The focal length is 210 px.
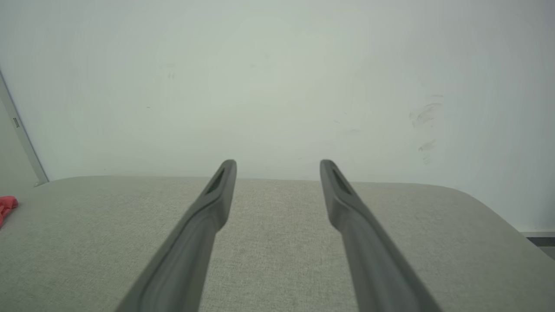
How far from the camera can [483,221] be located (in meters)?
0.338

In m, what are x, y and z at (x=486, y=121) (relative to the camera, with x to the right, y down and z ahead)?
(0.586, -0.086, 0.565)

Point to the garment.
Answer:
(6, 205)

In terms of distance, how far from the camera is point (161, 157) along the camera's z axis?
749 millimetres

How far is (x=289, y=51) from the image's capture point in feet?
1.889

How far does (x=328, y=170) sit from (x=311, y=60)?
550 millimetres

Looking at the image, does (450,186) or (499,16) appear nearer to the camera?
(499,16)

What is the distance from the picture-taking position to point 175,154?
73.7cm

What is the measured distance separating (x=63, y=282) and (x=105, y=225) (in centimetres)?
11.4

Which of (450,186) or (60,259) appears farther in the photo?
(450,186)

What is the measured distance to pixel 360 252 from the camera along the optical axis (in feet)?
0.218

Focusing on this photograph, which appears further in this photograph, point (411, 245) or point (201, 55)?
point (201, 55)

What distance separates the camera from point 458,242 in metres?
0.294

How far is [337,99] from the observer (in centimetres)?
60.2

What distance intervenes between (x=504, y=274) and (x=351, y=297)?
200 millimetres

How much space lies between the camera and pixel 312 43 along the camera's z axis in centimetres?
56.2

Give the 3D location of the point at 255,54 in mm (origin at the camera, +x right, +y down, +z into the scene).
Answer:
(-59, -274, 590)

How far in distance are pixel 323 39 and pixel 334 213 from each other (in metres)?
0.579
